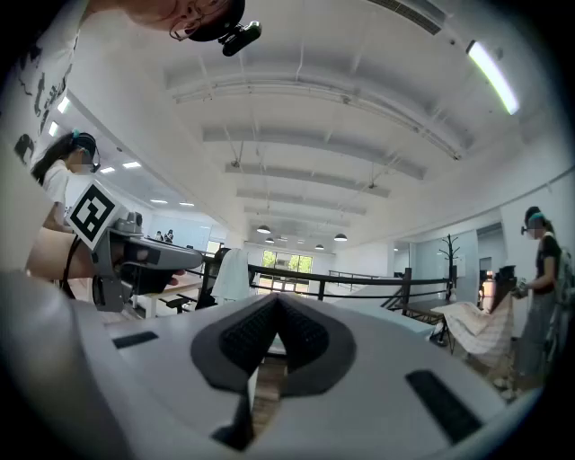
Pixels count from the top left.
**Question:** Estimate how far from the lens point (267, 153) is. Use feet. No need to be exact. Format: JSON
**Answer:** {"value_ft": 11}

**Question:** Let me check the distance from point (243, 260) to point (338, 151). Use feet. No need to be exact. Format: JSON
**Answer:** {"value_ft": 10}

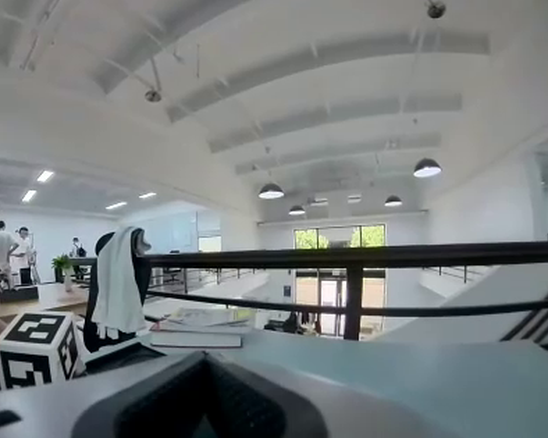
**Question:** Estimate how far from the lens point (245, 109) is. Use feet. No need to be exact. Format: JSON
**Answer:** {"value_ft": 13}

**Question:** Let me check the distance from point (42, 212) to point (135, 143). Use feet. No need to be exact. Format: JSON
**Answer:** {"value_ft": 12}

